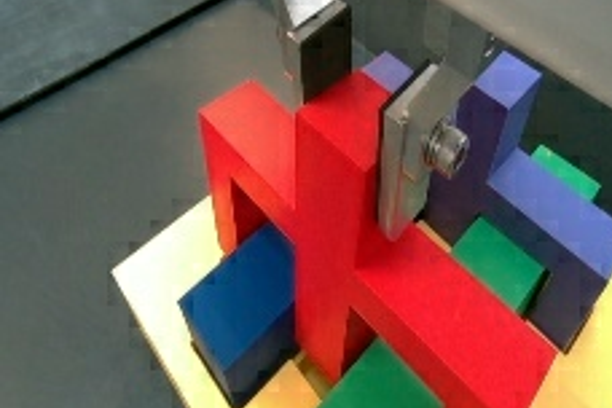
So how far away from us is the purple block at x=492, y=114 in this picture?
18.8 cm

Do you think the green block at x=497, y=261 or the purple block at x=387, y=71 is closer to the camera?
the green block

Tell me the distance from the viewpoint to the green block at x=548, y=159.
23.8 cm

